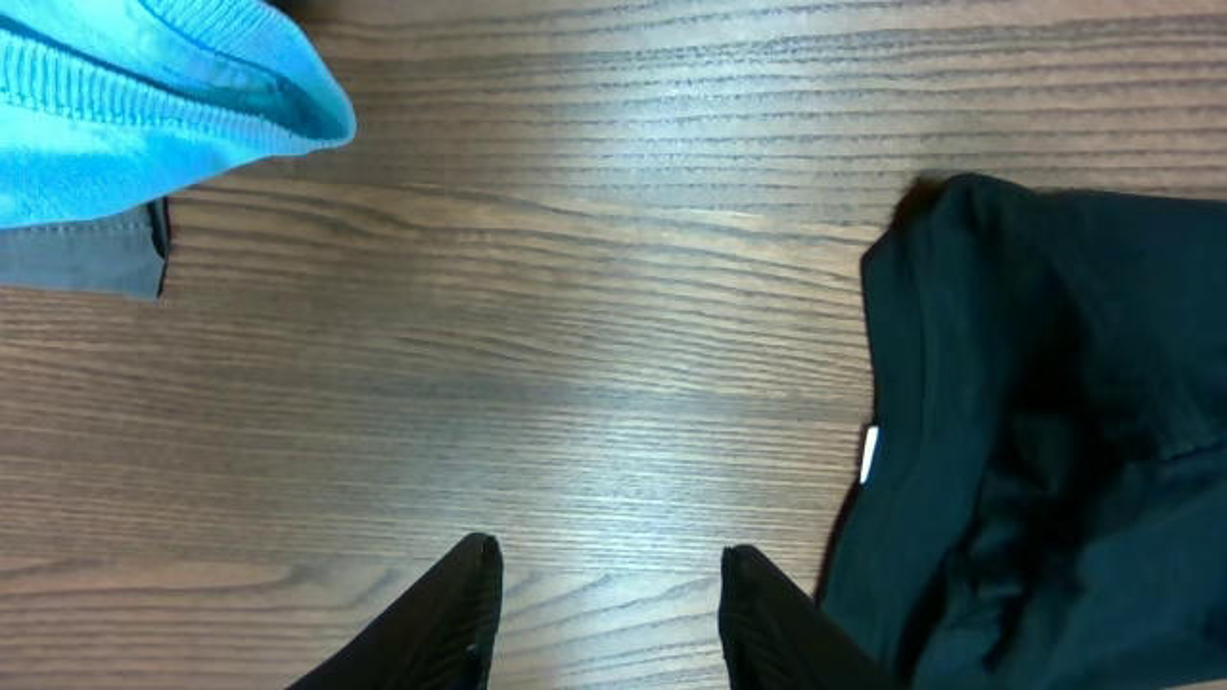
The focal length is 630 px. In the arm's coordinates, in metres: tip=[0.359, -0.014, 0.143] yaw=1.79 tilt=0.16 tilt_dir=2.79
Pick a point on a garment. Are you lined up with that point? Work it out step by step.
Garment: pixel (100, 255)
Spot straight below the gripper: (579, 310)
Error right in the image ≈ -0.159 m
Error up in the image ≈ 0.025 m
Image right, in the arm's axes = (cos(yaw), sin(yaw)) = (cos(1.79), sin(1.79)) = (-0.217, 0.976)
Image up, in the arm's axes = (-sin(yaw), cos(yaw)) = (-0.976, -0.217)
Move = error right × image right + error up × image up = -0.159 × (-0.217, 0.976) + 0.025 × (-0.976, -0.217) = (0.010, -0.161) m
Target = tip + move = (0.359, -0.014) + (0.010, -0.161) = (0.369, -0.175) m
Distance to move = √(0.010² + (-0.161)²) = 0.161 m
Lined up (within 0.02 m)? 0.161 ≥ 0.02, so no
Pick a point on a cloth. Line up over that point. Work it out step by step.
Cloth: pixel (1028, 572)
Spot straight below the gripper: (579, 310)
Error right in the image ≈ 0.207 m
Error up in the image ≈ -0.127 m
Image right, in the arm's axes = (cos(yaw), sin(yaw)) = (cos(1.79), sin(1.79)) = (-0.217, 0.976)
Image up, in the arm's axes = (-sin(yaw), cos(yaw)) = (-0.976, -0.217)
Move = error right × image right + error up × image up = 0.207 × (-0.217, 0.976) + (-0.127) × (-0.976, -0.217) = (0.079, 0.230) m
Target = tip + move = (0.359, -0.014) + (0.079, 0.230) = (0.438, 0.216) m
Distance to move = √(0.079² + 0.230²) = 0.243 m
Lined up to begin with (within 0.02 m)? 0.243 ≥ 0.02, so no
